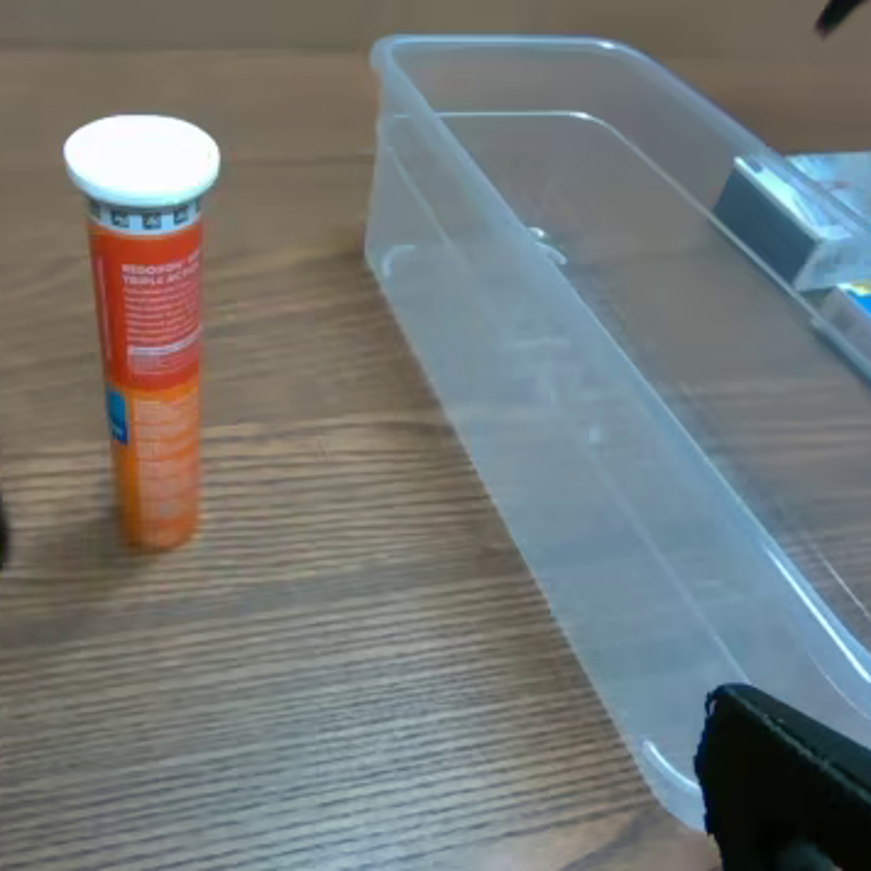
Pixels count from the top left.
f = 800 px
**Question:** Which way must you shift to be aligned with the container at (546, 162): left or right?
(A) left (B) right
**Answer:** B

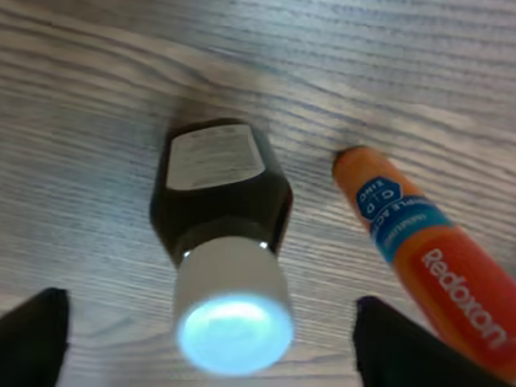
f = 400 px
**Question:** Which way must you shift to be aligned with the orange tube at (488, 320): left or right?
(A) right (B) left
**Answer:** A

